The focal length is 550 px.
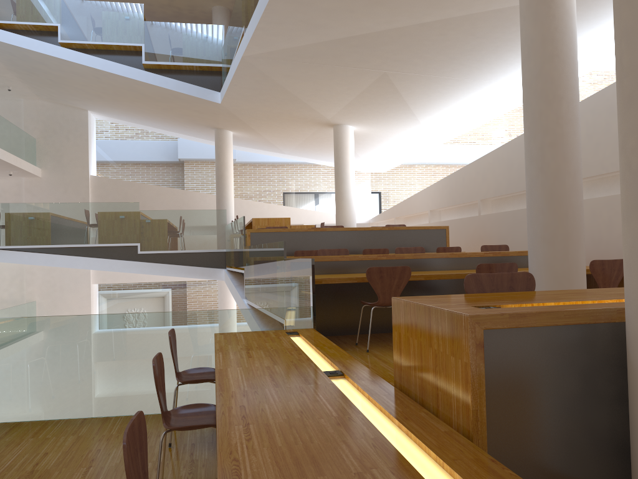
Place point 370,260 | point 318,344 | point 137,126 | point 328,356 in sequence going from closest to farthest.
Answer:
point 328,356, point 318,344, point 370,260, point 137,126

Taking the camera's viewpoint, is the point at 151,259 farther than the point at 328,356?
Yes

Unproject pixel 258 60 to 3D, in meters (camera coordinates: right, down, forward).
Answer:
(-0.84, -2.49, 7.69)

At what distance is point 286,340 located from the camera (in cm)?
375

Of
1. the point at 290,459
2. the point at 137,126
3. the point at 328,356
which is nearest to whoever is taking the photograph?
the point at 290,459

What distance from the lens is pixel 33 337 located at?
410cm

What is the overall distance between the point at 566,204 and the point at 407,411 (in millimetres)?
2927

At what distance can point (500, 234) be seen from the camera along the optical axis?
341 inches

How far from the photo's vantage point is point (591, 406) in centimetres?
181

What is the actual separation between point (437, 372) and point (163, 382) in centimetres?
151

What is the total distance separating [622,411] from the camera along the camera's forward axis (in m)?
1.83

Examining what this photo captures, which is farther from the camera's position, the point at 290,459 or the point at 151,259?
the point at 151,259

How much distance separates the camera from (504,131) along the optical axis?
869 centimetres

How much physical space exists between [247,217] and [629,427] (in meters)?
13.7

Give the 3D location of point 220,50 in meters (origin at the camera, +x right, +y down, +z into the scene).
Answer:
(-1.91, -3.67, 10.71)

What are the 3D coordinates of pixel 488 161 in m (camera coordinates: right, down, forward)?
(2.76, -1.27, 8.98)

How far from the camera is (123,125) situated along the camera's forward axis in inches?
584

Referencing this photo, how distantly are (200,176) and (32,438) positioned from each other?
470 inches

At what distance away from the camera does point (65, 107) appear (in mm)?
14229

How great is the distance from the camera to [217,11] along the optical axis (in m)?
13.3

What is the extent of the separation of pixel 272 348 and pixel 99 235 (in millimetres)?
7773

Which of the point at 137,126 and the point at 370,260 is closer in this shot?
the point at 370,260

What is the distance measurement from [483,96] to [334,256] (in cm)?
484
